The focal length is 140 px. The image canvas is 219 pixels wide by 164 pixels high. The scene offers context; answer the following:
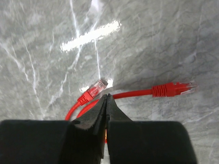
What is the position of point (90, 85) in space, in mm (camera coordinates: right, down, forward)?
(-27, 6, 172)

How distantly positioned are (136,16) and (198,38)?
60 millimetres

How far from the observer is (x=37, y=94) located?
0.673ft

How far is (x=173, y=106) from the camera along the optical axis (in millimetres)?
153

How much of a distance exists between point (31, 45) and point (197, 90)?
0.664 feet

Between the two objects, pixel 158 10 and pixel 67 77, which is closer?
pixel 158 10

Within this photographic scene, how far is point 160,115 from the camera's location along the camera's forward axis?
16.2cm

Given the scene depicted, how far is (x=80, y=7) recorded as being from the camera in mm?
136

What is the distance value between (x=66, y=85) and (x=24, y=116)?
122mm

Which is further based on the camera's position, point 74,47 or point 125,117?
point 74,47

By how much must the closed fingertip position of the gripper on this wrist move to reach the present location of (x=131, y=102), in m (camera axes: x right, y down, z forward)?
(0.029, 0.007, 0.016)

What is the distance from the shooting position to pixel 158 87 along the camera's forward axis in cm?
14.1

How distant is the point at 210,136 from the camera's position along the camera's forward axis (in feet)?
0.511

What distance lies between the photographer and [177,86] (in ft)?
0.444

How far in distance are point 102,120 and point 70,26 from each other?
11.4 cm

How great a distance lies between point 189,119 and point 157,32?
105 millimetres

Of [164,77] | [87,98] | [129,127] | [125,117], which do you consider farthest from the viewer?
[87,98]

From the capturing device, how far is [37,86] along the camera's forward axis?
0.199 meters

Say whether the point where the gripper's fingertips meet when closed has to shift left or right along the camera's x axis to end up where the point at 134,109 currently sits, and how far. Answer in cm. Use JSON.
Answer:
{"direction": "right", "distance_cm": 3.4}

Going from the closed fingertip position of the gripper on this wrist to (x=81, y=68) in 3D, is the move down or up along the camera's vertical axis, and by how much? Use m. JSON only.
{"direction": "up", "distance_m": 0.034}

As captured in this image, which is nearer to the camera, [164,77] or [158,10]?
[158,10]

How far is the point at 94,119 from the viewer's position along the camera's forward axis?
8.0 centimetres

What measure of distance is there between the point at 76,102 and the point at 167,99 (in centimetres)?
11.9

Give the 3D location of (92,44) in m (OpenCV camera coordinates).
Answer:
(-0.022, -0.040, 0.149)

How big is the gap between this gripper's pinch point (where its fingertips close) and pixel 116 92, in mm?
20

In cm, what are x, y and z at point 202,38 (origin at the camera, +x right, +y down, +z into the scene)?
(8.0, -3.8, 11.8)

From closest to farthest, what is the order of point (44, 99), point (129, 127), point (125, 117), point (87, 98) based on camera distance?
1. point (129, 127)
2. point (125, 117)
3. point (87, 98)
4. point (44, 99)
